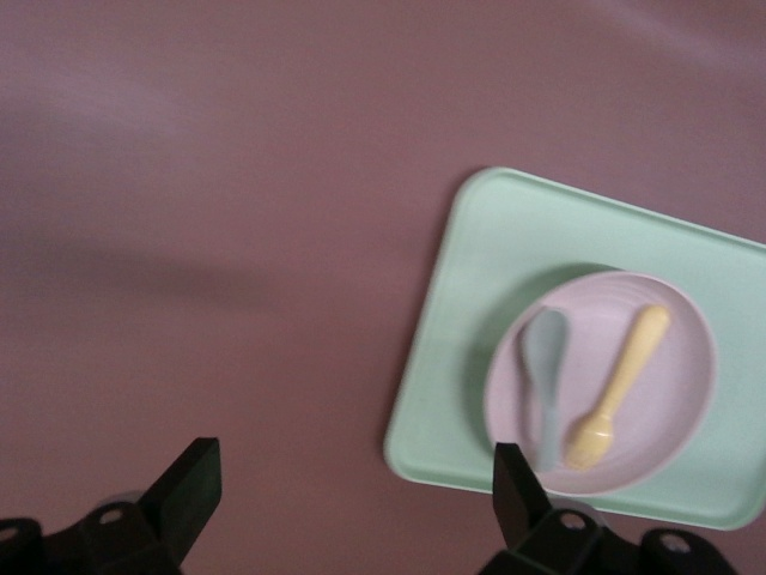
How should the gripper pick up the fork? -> Close the jaws gently across the sides of its handle and lift it straight up, without pushing on the plate.
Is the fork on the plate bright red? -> No, the fork is yellow.
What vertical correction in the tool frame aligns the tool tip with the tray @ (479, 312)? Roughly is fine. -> Target offset 0.03 m up.
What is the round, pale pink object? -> It is a shallow plate or bowl.
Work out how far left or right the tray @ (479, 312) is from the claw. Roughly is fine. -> 0.08 m to the right, more or less.
